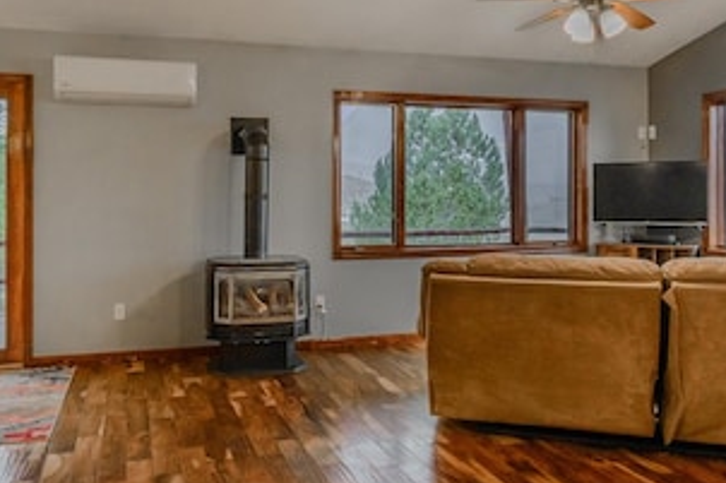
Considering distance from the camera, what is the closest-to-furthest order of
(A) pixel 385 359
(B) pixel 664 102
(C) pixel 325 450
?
(C) pixel 325 450, (A) pixel 385 359, (B) pixel 664 102

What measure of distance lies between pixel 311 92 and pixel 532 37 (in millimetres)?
1931

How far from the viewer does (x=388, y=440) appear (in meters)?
3.36

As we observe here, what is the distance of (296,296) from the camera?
4.59m

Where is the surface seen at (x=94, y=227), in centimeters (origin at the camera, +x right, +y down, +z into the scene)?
(-197, -11, 466)

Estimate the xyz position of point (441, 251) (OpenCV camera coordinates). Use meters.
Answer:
(0.65, 0.06, 5.61)

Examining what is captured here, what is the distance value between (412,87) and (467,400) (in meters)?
2.94

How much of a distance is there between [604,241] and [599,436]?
9.87 feet

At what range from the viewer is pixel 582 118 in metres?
6.09

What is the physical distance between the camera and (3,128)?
4.42 meters

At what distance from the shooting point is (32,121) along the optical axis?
14.6 feet

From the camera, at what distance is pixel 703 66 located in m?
5.78

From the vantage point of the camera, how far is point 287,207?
514 cm

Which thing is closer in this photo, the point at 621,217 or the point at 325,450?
the point at 325,450

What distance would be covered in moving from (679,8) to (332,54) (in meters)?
2.76

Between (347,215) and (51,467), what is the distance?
3.05m

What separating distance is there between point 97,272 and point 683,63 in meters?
5.30

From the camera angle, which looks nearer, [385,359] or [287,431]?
[287,431]

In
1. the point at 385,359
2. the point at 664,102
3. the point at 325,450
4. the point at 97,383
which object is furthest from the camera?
the point at 664,102

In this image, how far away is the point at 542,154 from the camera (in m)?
6.07

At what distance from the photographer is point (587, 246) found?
6101 millimetres

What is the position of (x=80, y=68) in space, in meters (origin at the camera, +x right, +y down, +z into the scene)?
(-1.95, -1.20, 4.31)

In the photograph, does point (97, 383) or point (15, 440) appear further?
point (97, 383)
